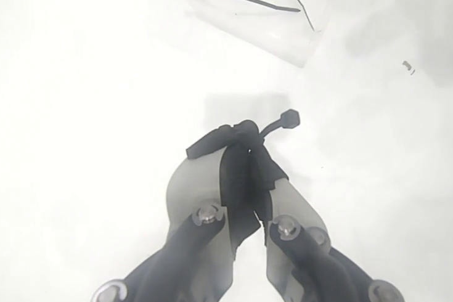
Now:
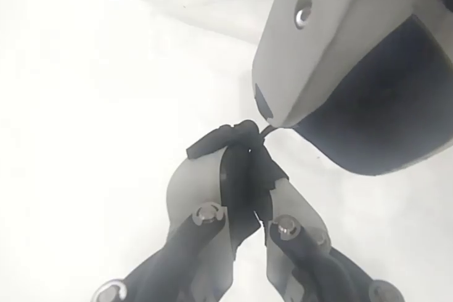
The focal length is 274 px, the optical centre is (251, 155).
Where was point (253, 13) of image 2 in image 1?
[283, 30]
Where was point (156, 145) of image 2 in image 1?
[169, 138]
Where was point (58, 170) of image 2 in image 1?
[53, 153]
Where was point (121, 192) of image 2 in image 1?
[121, 183]
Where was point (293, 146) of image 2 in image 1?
[301, 154]
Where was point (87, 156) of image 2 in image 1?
[90, 142]
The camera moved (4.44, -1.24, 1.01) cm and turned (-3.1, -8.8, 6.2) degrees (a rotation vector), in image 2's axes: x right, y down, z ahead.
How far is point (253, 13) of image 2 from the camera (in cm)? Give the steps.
Match in image 1: (283, 30)
Lens distortion: small
With the camera's turn undone = (283, 30) rotated by (3.1, 8.8, -6.2) degrees = (313, 3)
Shift in x = 313 - 253 = 60 px
Pixels from centre = 313 - 251 = 62 px
Depth = (focal length * move right - pixels from centre * move ahead) / shift = (274 * 4.44 - 62 * 1.01) / 60 = (1216.56 - 62.62) / 60 = 1153.94 / 60 = 19.2 cm
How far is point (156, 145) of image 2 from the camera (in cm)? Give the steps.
Match in image 1: (169, 138)
Lens distortion: small
With the camera's turn undone = (169, 138) rotated by (3.1, 8.8, -6.2) degrees = (211, 130)
Shift in x = 211 - 156 = 55 px
Pixels from centre = 211 - 251 = -40 px
Depth = (focal length * move right - pixels from centre * move ahead) / shift = (274 * 4.44 - (-40) * 1.01) / 55 = (1216.56 - (-40.4)) / 55 = 1256.96 / 55 = 22.9 cm
